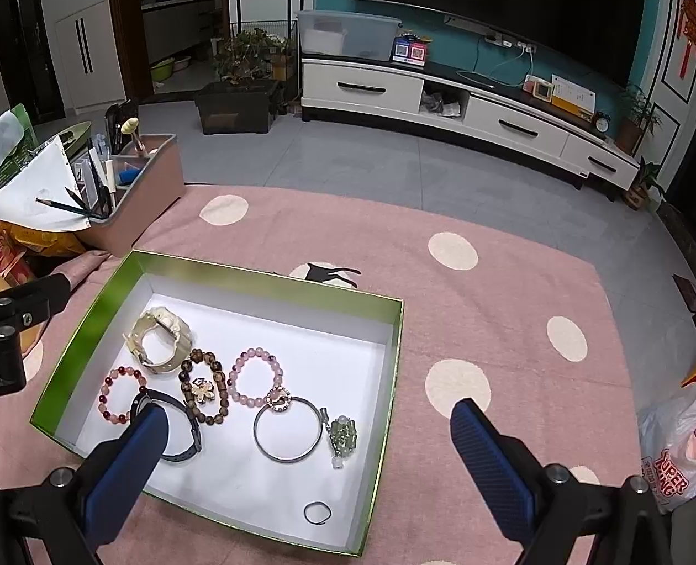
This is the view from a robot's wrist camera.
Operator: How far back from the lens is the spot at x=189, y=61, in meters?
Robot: 2.676
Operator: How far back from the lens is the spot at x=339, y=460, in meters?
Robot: 0.259
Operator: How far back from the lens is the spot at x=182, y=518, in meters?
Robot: 0.208
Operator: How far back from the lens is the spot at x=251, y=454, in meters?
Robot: 0.256
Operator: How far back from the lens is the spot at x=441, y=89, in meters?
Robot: 1.562
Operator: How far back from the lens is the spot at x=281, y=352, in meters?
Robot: 0.326
